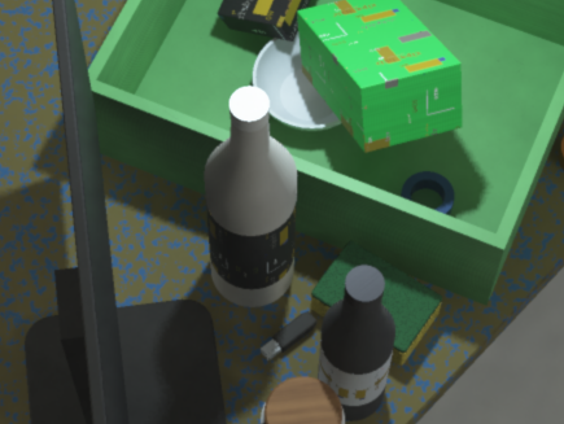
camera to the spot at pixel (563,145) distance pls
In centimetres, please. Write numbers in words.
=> one hundred fifty-one centimetres
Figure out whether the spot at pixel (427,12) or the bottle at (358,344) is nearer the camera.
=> the bottle at (358,344)
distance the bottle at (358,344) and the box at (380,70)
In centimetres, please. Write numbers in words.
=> twenty-five centimetres
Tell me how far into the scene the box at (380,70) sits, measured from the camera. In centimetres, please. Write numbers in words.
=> one hundred thirty-eight centimetres
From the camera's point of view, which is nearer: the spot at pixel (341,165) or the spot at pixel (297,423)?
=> the spot at pixel (297,423)
